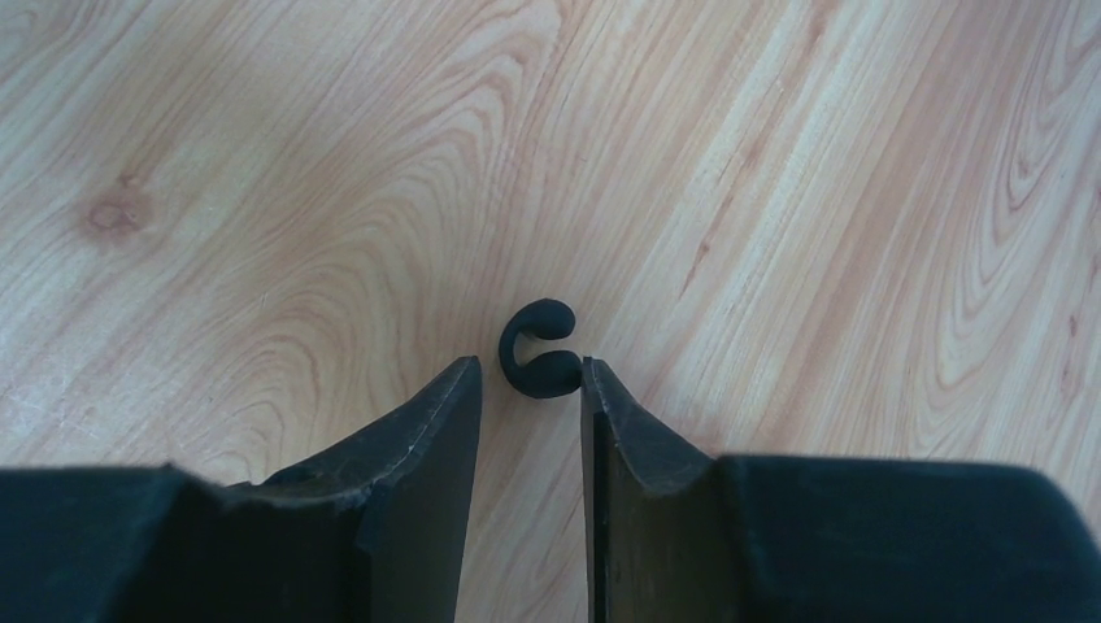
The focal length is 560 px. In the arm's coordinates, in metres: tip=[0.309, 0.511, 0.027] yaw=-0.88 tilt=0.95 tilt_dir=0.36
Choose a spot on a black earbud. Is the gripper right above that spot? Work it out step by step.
Black earbud: pixel (548, 377)
Where the gripper would land: (512, 372)
Gap right in the picture ≈ 0.011 m
Gap up in the picture ≈ -0.001 m
Picture right, in the arm's axes = (cos(yaw), sin(yaw)) = (cos(-0.88), sin(-0.88)) = (0.637, -0.771)
Picture up, in the arm's axes = (-sin(yaw), cos(yaw)) = (0.771, 0.637)
Move = gap right · picture right + gap up · picture up = 0.011 · (0.637, -0.771) + (-0.001) · (0.771, 0.637) = (0.006, -0.009) m
New position = tip + move = (0.309, 0.511) + (0.006, -0.009) = (0.315, 0.502) m
Distance to move = √(0.006² + (-0.009)²) = 0.011 m
Lined up (within 0.02 m)? 0.011 < 0.02, so yes
